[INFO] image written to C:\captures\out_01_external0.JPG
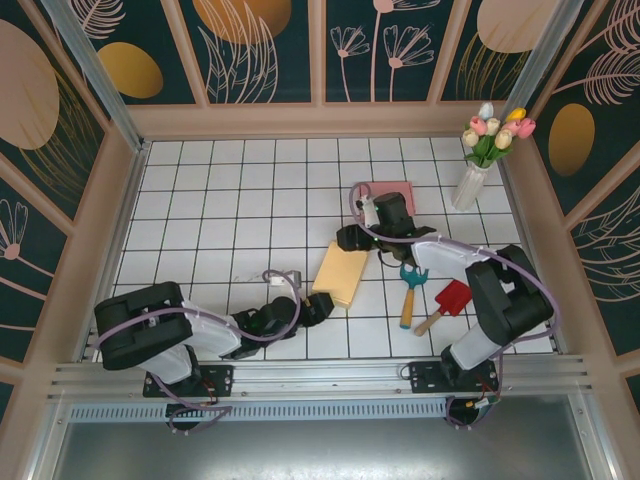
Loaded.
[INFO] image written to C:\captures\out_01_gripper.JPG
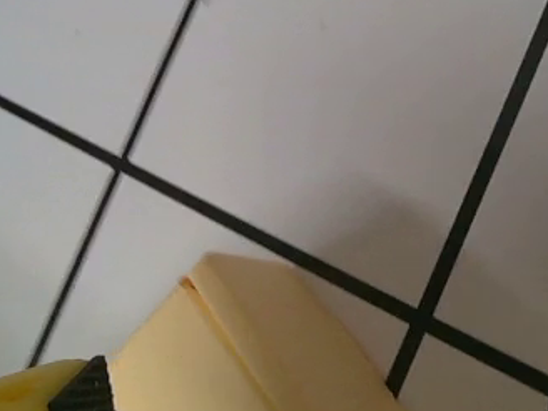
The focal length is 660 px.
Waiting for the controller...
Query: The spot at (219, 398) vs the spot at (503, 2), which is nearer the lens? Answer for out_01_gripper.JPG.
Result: the spot at (219, 398)
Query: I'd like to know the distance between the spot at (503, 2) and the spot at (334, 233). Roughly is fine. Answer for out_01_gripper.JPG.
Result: 0.07 metres
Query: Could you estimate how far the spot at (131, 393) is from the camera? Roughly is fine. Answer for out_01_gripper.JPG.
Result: 0.13 metres
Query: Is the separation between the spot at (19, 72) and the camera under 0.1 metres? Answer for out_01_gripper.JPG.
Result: no
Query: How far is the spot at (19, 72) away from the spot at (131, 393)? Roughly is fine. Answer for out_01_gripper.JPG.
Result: 0.14 metres
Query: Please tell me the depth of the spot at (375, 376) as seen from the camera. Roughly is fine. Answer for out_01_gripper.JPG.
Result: 0.15 metres
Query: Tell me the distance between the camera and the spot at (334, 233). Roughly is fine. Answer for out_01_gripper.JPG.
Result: 0.16 metres
